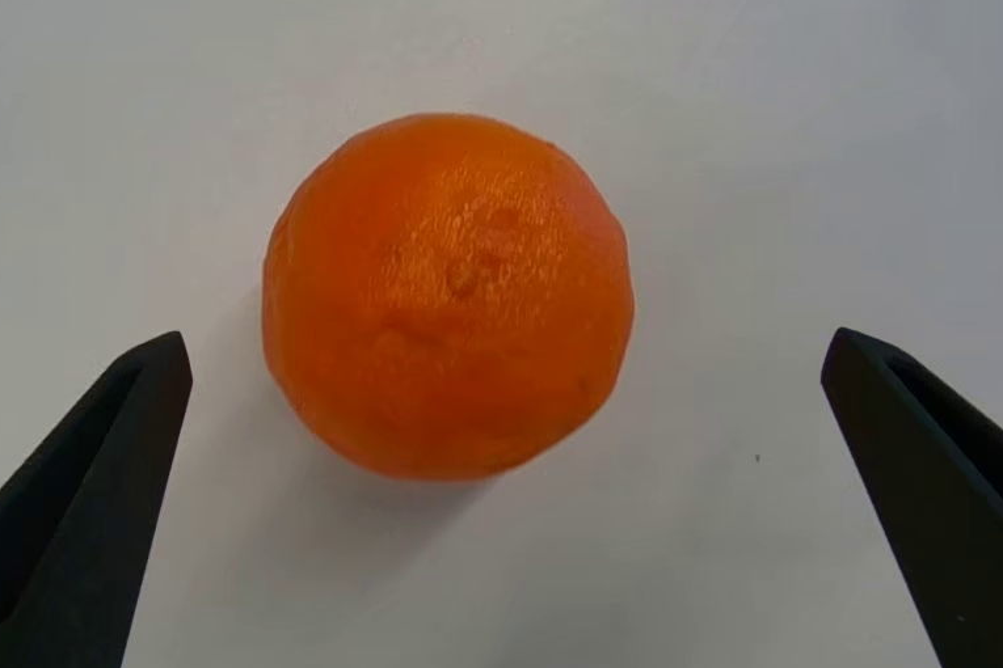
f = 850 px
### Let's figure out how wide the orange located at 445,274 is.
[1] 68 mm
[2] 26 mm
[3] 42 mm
1

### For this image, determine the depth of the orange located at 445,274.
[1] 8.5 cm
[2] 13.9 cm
2

